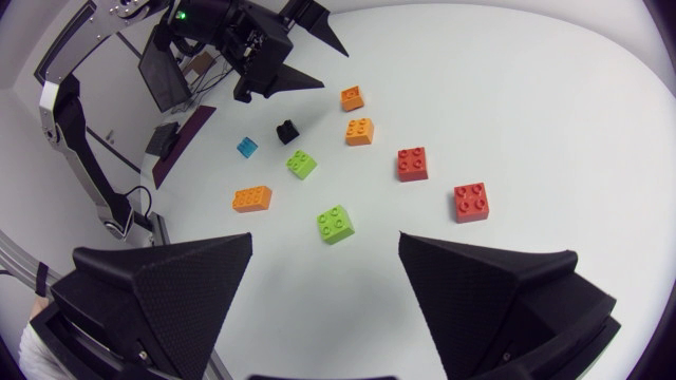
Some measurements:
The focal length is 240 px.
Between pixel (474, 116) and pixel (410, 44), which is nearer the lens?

Of pixel (410, 44) and pixel (474, 116), nearest the camera position is pixel (474, 116).

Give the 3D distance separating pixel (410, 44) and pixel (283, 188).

As the crow flies, pixel (410, 44) to pixel (283, 188) is 37 centimeters.

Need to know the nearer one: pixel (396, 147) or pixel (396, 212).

Weighing pixel (396, 147) against pixel (396, 212) for camera distance, the nearer is pixel (396, 212).

